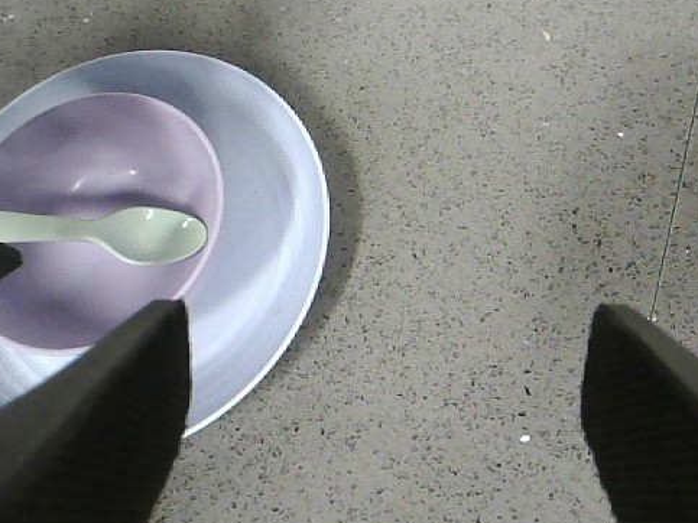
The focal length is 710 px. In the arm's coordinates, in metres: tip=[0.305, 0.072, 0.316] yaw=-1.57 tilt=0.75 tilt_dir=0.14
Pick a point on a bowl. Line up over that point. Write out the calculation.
Bowl: pixel (96, 155)
Where the gripper would land: (447, 422)
Gap right in the image ≈ -0.188 m
Gap up in the image ≈ 0.136 m
Image right, in the arm's axes = (cos(yaw), sin(yaw)) = (cos(-1.57), sin(-1.57)) = (0.001, -1.000)
Image up, in the arm's axes = (-sin(yaw), cos(yaw)) = (1.000, 0.001)
Move = gap right × image right + gap up × image up = -0.188 × (0.001, -1.000) + 0.136 × (1.000, 0.001) = (0.136, 0.188) m
Target = tip + move = (0.305, 0.072) + (0.136, 0.188) = (0.441, 0.260) m
Length of the move = √(0.136² + 0.188²) = 0.232 m
Already lined up (within 0.02 m)? 0.232 ≥ 0.02, so no
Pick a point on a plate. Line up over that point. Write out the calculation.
Plate: pixel (250, 298)
Where the gripper would land: (447, 422)
Gap right in the image ≈ -0.101 m
Gap up in the image ≈ 0.060 m
Image right, in the arm's axes = (cos(yaw), sin(yaw)) = (cos(-1.57), sin(-1.57)) = (0.001, -1.000)
Image up, in the arm's axes = (-sin(yaw), cos(yaw)) = (1.000, 0.001)
Move = gap right × image right + gap up × image up = -0.101 × (0.001, -1.000) + 0.060 × (1.000, 0.001) = (0.060, 0.101) m
Target = tip + move = (0.305, 0.072) + (0.060, 0.101) = (0.365, 0.173) m
Length of the move = √(0.060² + 0.101²) = 0.117 m
Already lined up (within 0.02 m)? 0.117 ≥ 0.02, so no
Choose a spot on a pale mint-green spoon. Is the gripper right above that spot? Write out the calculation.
Pale mint-green spoon: pixel (140, 234)
Where the gripper would land: (447, 422)
Gap right in the image ≈ -0.157 m
Gap up in the image ≈ 0.091 m
Image right, in the arm's axes = (cos(yaw), sin(yaw)) = (cos(-1.57), sin(-1.57)) = (0.001, -1.000)
Image up, in the arm's axes = (-sin(yaw), cos(yaw)) = (1.000, 0.001)
Move = gap right × image right + gap up × image up = -0.157 × (0.001, -1.000) + 0.091 × (1.000, 0.001) = (0.091, 0.157) m
Target = tip + move = (0.305, 0.072) + (0.091, 0.157) = (0.396, 0.229) m
Length of the move = √(0.091² + 0.157²) = 0.181 m
Lined up (within 0.02 m)? 0.181 ≥ 0.02, so no
